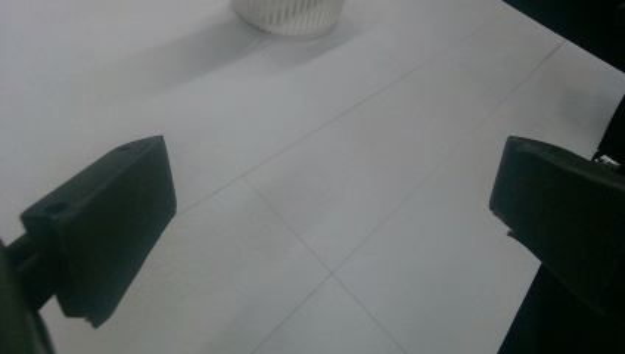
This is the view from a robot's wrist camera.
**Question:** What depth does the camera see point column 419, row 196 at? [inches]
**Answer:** 10.3 inches

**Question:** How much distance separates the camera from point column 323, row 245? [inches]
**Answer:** 8.6 inches

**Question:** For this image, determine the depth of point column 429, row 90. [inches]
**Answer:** 13.5 inches

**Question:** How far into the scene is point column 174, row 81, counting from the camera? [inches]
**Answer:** 10.5 inches

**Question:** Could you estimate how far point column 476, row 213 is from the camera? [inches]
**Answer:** 10.5 inches

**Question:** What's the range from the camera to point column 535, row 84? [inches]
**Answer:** 15.9 inches

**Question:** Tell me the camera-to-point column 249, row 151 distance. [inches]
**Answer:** 9.7 inches

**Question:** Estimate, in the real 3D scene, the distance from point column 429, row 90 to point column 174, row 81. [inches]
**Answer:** 9.9 inches

